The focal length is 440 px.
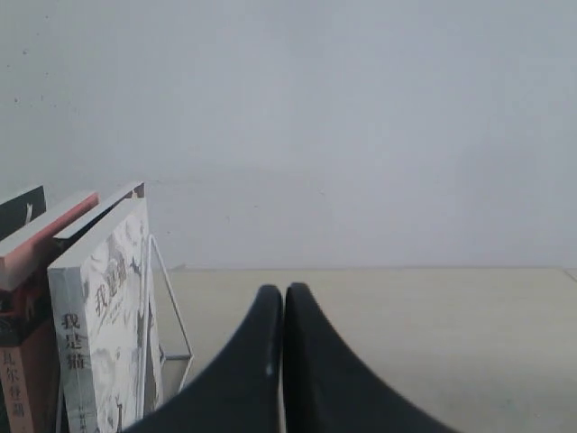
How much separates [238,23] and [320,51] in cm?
11.9

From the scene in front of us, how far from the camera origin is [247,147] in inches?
26.08

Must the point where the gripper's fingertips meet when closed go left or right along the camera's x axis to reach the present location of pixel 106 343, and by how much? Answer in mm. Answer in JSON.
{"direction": "left", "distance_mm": 112}

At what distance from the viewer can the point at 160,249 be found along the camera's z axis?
0.720m

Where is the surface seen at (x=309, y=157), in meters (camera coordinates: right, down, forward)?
(0.033, -0.059, 0.660)

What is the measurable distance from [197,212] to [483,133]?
0.438 meters

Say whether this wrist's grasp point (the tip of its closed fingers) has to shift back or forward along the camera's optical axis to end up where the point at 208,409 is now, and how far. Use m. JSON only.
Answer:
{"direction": "back", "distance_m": 0.057}

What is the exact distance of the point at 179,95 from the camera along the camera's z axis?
2.122ft

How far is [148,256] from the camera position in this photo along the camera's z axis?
379 mm

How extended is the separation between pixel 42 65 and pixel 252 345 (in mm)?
697

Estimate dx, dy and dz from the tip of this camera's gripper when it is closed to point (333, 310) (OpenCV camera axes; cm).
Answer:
(6.1, 11.8, 47.0)

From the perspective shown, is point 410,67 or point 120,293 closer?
point 120,293

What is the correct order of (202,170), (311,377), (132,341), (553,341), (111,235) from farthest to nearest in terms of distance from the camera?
(202,170)
(553,341)
(132,341)
(111,235)
(311,377)

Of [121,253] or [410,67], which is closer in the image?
[121,253]

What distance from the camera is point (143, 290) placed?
35.8 centimetres

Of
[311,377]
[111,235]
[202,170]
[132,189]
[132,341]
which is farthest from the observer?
[202,170]

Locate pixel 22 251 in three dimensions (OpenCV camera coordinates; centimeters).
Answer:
(-17.7, 3.6, 29.9)

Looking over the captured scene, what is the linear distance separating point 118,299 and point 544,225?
617mm

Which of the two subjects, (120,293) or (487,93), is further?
(487,93)

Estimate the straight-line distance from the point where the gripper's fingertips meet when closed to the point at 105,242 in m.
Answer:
0.198

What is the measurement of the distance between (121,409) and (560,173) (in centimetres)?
63.3

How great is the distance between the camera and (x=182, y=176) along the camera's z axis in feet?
2.239

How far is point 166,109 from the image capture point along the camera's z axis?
654 mm

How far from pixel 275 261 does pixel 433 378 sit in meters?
0.316

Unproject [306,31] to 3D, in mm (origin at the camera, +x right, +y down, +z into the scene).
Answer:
(27, -227, 610)

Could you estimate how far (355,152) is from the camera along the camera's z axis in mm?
654

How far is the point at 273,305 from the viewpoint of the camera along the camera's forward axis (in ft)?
0.332
